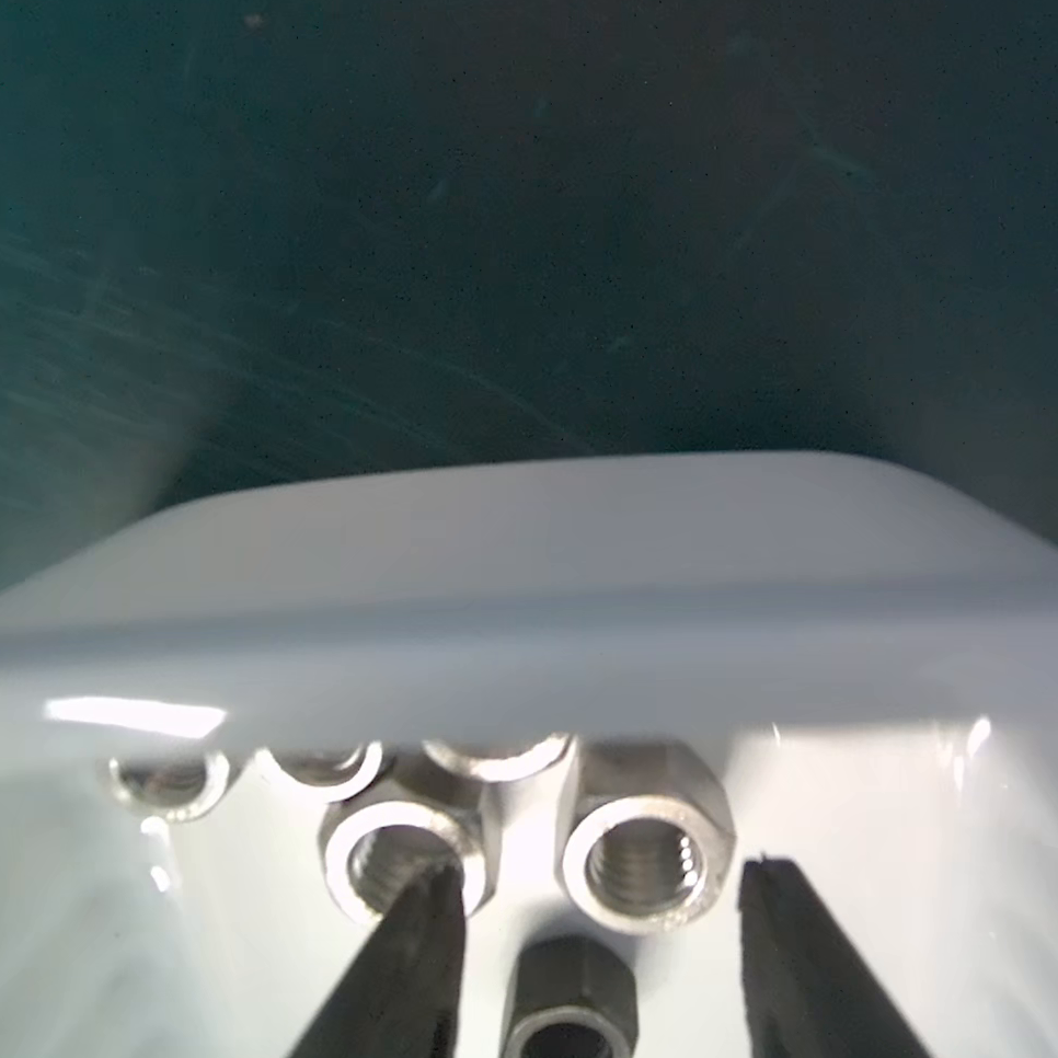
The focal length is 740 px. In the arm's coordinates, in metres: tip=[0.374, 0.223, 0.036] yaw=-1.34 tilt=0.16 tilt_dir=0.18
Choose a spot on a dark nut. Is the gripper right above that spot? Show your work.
Dark nut: pixel (570, 1026)
Spot straight below the gripper: (584, 892)
Offset right in the picture ≈ -0.001 m
Offset up in the picture ≈ -0.027 m
Picture right, in the arm's axes = (cos(yaw), sin(yaw)) = (cos(-1.34), sin(-1.34)) = (0.229, -0.973)
Picture up, in the arm's axes = (-sin(yaw), cos(yaw)) = (0.973, 0.229)
Move = offset right × picture right + offset up × picture up = -0.001 × (0.229, -0.973) + (-0.027) × (0.973, 0.229) = (-0.026, -0.005) m
Goal = tip + move = (0.374, 0.223) + (-0.026, -0.005) = (0.348, 0.218) m
Length of the move = √((-0.026)² + (-0.005)²) = 0.026 m
Lined up (within 0.02 m)? 0.026 ≥ 0.02, so no
